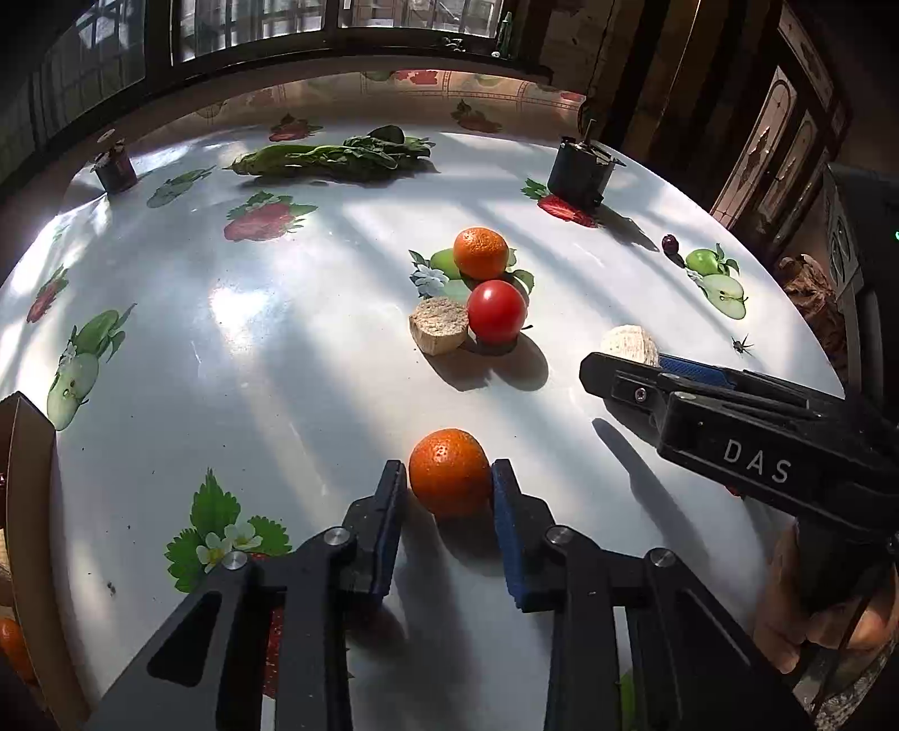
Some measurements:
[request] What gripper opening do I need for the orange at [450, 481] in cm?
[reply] To fit around the orange at [450, 481], the fingers should spread 2.7 centimetres.
